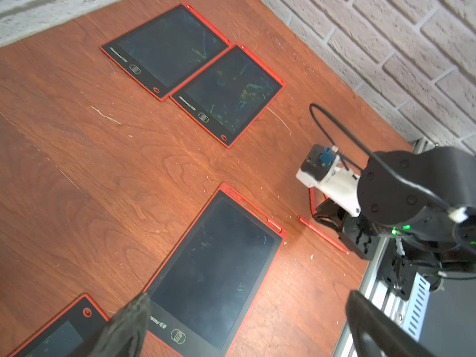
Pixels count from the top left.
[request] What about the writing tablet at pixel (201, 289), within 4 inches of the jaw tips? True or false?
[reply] false
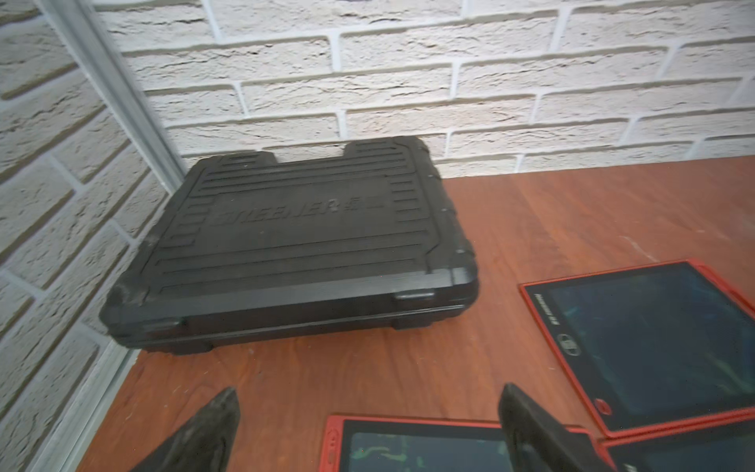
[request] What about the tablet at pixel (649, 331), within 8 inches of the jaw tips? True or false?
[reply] false
